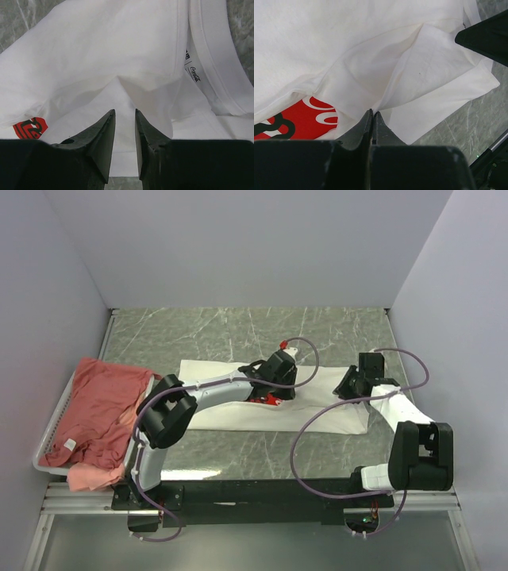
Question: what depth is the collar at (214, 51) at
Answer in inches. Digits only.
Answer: 5.7

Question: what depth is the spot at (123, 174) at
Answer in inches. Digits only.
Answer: 10.1

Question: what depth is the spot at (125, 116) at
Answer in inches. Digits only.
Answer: 7.8

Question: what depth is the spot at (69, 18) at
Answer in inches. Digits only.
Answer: 7.0

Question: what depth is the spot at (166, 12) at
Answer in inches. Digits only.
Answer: 5.9

